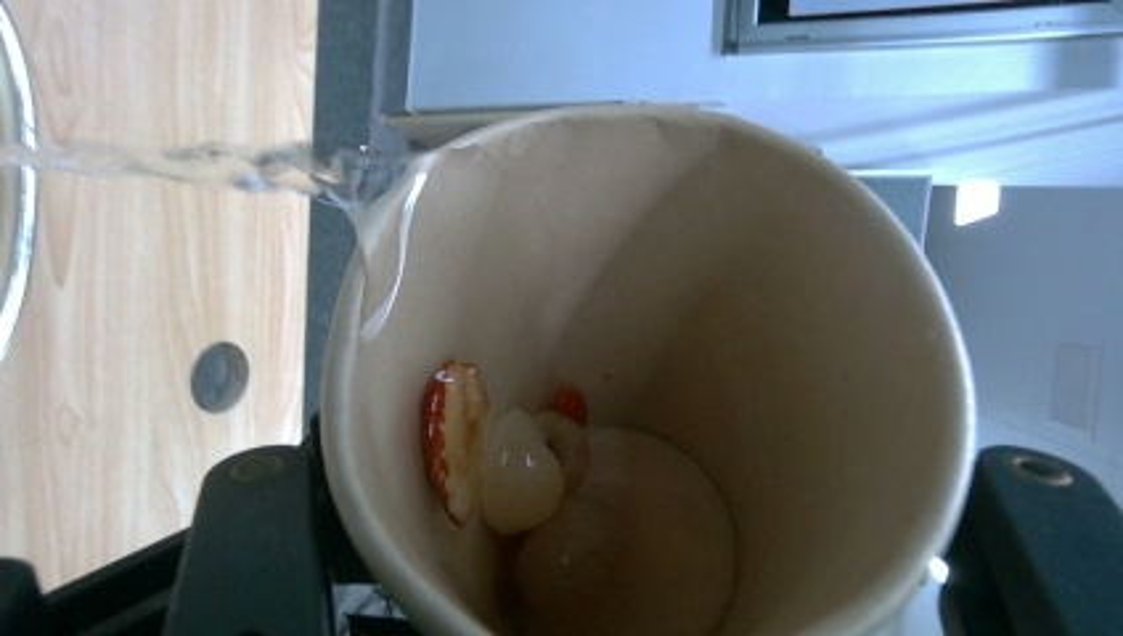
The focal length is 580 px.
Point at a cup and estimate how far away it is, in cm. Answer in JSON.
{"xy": [772, 303], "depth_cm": 10.2}
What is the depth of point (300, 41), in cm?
44.8
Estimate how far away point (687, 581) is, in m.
0.12
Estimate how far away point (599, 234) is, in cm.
11.3
